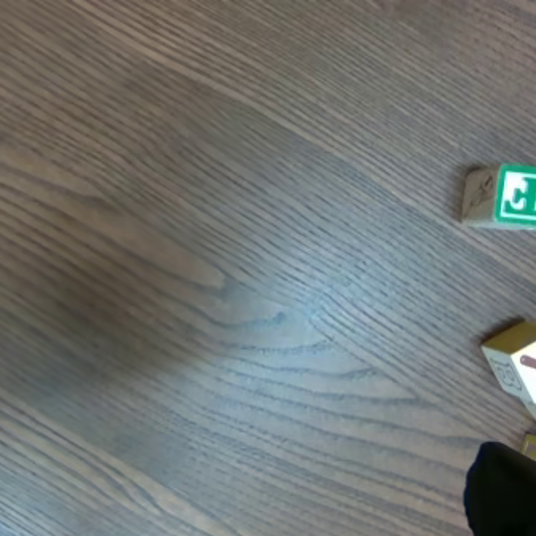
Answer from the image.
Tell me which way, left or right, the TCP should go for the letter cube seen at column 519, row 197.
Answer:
Right.
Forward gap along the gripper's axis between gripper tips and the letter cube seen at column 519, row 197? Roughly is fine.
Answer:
187 mm.
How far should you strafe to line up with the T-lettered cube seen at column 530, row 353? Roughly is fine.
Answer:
Right 179 mm.
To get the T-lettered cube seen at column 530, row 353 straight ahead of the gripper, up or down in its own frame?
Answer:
Down.
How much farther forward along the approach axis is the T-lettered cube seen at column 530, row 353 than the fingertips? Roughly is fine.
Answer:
157 mm.
